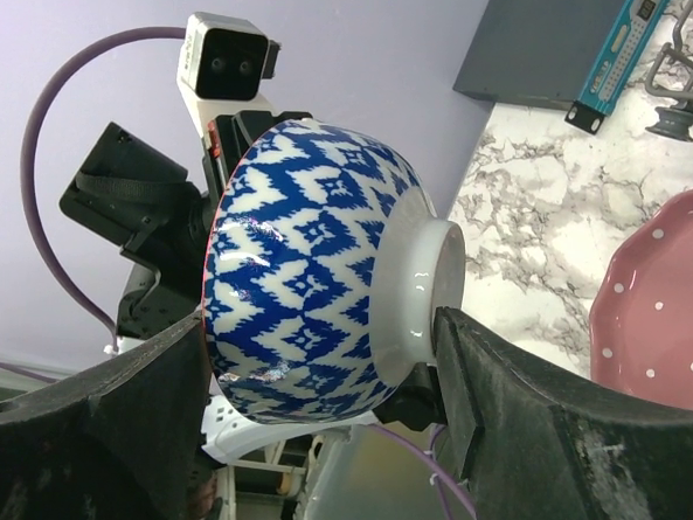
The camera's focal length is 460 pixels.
Operator: What's the range from the camera to the point at [123, 7]?
A: 582 mm
B: 1060 mm
Robot: A
Operator: How far into the scene is the point at [501, 220], counting from the camera?
A: 1000 mm
B: 584 mm
Robot: B
Operator: In this picture, how far from the camera is the point at [355, 307]?
A: 184 mm
B: 127 mm
C: 88 mm
D: 267 mm
Robot: B
Operator: Depth to the point at [330, 133], please.
A: 149 mm
B: 68 mm
Robot: A
Operator: Tell me whether the point at [437, 414] is closer to the camera than the point at [497, 202].
A: Yes
B: No
Robot: A
